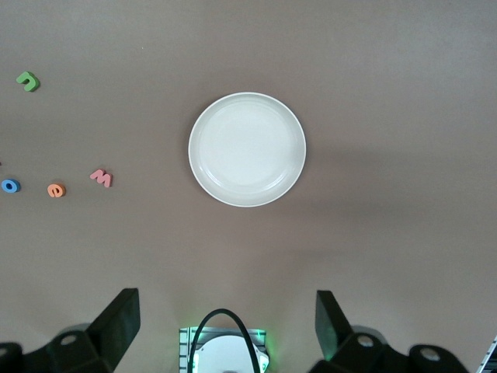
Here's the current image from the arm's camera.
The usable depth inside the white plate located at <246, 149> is 1.7 centimeters.
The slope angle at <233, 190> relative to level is 20°.
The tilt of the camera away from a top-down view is 21°.
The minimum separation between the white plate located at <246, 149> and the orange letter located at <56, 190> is 23.5 centimeters.
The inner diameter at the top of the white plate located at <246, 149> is 18.8 centimeters.
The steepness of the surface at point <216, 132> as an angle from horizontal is 4°.
